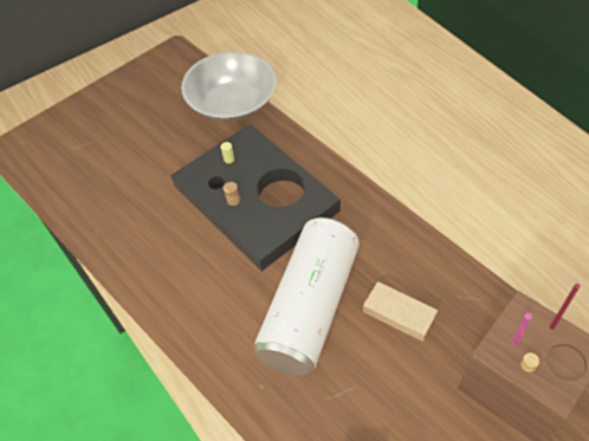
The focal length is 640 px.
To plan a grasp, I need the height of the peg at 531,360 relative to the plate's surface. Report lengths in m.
About 0.009 metres.

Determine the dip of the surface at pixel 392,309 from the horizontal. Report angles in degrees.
About 0°.

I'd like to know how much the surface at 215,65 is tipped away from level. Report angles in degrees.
About 58°.

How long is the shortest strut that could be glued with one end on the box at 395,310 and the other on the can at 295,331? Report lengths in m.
About 0.022 metres.

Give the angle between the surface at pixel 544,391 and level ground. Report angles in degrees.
About 0°.

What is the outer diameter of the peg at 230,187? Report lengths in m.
About 0.012 metres.

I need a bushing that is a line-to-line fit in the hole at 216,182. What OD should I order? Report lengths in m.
About 0.017 metres.

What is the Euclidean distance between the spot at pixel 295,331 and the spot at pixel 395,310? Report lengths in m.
About 0.100 metres.

